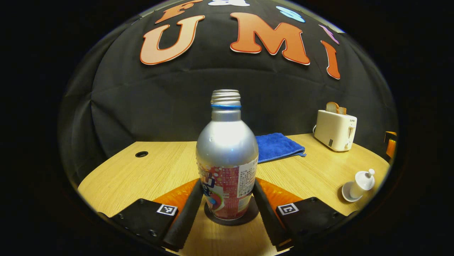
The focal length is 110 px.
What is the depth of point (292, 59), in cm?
31.3
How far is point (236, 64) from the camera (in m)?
0.326
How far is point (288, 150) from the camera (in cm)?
30.6
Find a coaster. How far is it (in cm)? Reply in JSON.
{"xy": [251, 213], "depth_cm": 12.3}
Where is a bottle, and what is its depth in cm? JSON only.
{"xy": [226, 148], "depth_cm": 8.4}
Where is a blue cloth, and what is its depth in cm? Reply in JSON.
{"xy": [278, 148], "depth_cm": 32.3}
